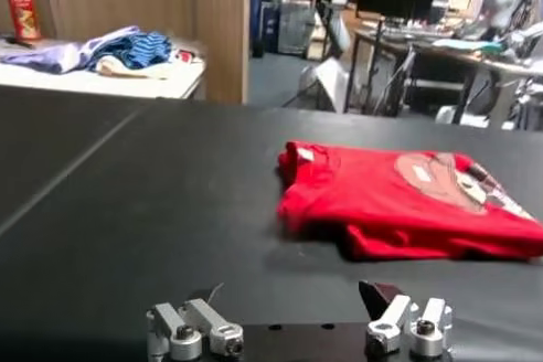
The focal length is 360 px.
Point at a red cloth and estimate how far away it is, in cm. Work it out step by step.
Location: (419, 204)
Edges: (284, 196), (527, 214)
Size in the image = sqrt((527 - 284)**2 + (214 - 196)**2) = 244 px
Physical size ~ 25.8 cm
Distance from the camera = focal length * physical size / size in the image = 360 * 25.8 / 244 = 38.1 cm
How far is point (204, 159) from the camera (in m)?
0.497
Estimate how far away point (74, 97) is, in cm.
67.2
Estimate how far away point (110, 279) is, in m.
0.285
